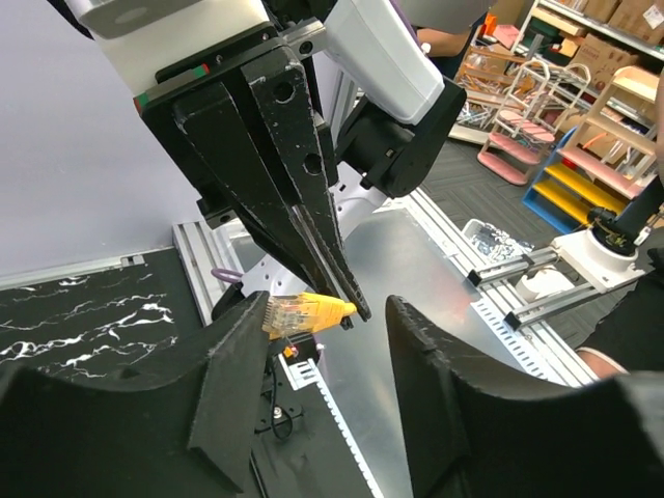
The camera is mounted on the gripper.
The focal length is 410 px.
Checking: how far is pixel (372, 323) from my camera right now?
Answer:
68.5 cm
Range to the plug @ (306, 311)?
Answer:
14.3 cm
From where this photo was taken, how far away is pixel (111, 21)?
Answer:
12.5 cm
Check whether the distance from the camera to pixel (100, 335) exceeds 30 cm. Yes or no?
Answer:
Yes
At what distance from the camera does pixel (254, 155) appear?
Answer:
16.1 cm
